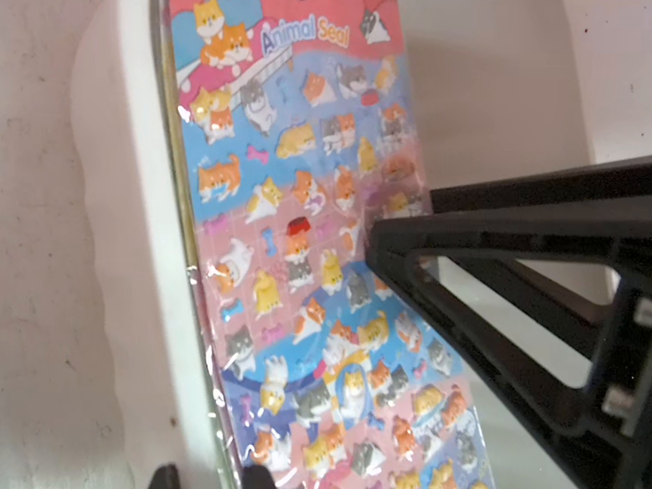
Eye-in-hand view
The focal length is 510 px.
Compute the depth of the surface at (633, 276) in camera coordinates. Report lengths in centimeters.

12.5 cm.

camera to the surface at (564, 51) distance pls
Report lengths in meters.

Its depth is about 0.196 m.

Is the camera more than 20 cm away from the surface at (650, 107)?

Yes

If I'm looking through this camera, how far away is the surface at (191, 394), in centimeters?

I'd say 8.5 cm.

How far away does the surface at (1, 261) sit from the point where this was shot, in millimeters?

About 113 mm.

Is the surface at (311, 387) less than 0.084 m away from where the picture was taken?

No

